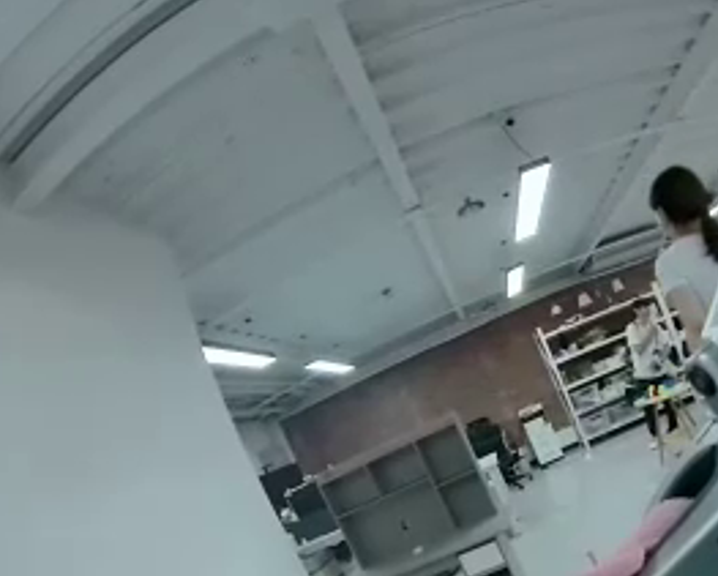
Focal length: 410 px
What distance is the spot at (x=500, y=345) from the camera at? Round it.
467cm or so.
Of the spot at (x=438, y=402) and the spot at (x=713, y=558), which has the smaller depth?
Closer: the spot at (x=713, y=558)
I'd like to know the distance between the spot at (x=500, y=345) and the spot at (x=178, y=263). Round it.
Approximately 340cm.
Say the depth of the spot at (x=405, y=389). Round it.
Looks like 490cm.
how far is the spot at (x=438, y=402) from the spot at (x=713, y=558) in real life
Round it.
Around 485cm, point to point.
